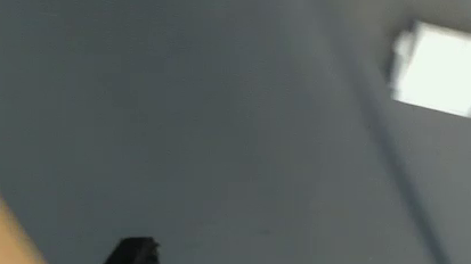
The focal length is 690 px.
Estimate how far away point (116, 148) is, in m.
0.241
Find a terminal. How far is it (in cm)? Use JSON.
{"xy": [443, 69], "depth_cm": 21.7}
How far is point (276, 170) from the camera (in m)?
0.243
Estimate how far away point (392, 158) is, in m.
0.240
